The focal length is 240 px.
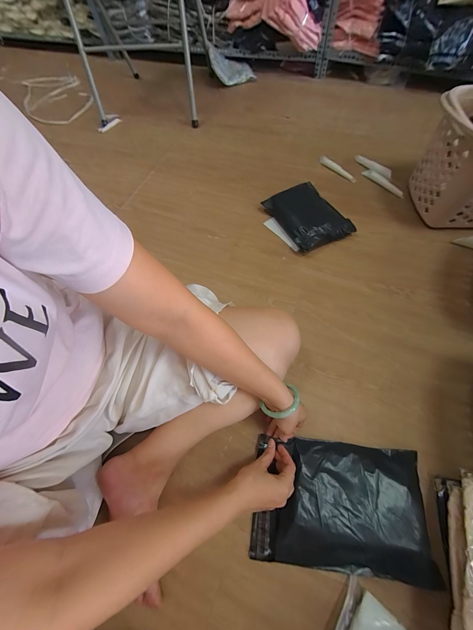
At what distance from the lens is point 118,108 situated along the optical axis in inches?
48.31

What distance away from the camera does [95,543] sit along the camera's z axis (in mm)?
250

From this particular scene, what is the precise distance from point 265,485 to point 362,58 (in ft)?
5.337

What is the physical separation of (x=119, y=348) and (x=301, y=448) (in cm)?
38.4

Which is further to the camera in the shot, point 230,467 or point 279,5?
point 279,5

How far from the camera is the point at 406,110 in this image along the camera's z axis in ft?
3.319

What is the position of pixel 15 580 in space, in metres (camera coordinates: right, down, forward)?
(-0.181, 0.217, 0.193)

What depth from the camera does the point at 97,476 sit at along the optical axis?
409 millimetres

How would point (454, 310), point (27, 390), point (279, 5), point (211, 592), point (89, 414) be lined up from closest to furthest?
point (27, 390), point (89, 414), point (211, 592), point (454, 310), point (279, 5)

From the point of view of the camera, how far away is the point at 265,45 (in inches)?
43.68

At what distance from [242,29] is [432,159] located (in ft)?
3.735

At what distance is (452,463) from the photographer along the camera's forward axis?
455mm

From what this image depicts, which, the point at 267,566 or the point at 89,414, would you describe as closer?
the point at 89,414

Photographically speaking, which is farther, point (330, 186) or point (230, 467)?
point (330, 186)

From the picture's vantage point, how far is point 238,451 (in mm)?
475

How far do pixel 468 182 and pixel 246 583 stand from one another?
97.1 centimetres

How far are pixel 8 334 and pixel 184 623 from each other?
0.525 meters

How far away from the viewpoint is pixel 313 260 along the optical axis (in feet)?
2.198

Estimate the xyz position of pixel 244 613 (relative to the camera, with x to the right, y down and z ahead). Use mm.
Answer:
(12, 476, 377)

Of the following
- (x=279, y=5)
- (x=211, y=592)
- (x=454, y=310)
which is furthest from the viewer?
(x=279, y=5)

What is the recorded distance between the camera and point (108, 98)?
4.153 ft

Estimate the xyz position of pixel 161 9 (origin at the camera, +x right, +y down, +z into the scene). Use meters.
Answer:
(-0.361, -1.466, 1.134)

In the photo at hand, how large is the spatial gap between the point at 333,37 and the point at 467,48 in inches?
20.57
